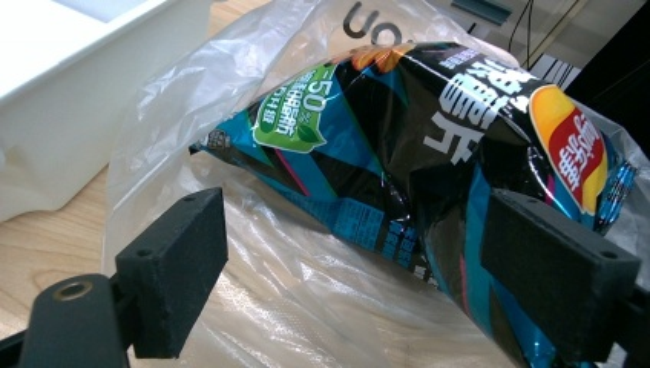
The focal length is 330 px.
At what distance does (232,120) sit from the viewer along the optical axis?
0.173 m

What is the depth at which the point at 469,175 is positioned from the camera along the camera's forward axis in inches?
5.34

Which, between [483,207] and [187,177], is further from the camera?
[187,177]

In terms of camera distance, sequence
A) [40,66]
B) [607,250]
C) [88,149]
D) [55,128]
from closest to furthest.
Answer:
[607,250], [40,66], [55,128], [88,149]

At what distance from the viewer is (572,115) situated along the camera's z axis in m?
0.141

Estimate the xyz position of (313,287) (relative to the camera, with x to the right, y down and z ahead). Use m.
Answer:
(-0.006, 0.055, 0.176)

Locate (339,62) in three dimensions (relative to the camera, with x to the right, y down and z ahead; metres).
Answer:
(0.007, -0.059, 0.162)

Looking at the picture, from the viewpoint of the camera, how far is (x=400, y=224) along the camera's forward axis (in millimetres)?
177

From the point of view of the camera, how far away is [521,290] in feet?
0.264

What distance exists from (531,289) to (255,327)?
12.0cm

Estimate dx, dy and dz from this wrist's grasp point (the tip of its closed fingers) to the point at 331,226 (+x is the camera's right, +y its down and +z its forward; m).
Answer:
(-0.004, 0.018, 0.083)

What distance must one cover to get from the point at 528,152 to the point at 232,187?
0.147m

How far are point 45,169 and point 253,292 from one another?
0.348 ft

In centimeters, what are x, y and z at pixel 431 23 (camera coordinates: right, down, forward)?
(8.5, -12.7, 26.3)

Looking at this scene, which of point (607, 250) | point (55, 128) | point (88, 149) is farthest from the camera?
point (88, 149)

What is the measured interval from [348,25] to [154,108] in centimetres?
18.5

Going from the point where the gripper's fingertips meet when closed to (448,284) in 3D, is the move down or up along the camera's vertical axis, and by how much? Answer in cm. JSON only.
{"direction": "down", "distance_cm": 3.8}

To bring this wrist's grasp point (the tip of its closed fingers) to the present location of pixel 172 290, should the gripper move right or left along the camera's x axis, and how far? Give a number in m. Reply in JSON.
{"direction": "left", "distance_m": 0.040}

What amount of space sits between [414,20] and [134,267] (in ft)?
0.883

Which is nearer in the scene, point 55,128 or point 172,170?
point 55,128

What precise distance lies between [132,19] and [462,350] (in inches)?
9.00

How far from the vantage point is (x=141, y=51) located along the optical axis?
0.162m

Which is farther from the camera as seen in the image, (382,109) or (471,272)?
(382,109)

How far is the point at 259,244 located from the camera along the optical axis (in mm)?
180

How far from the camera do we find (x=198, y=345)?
144mm

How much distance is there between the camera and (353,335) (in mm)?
169

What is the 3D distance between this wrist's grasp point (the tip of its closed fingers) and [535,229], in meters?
0.054
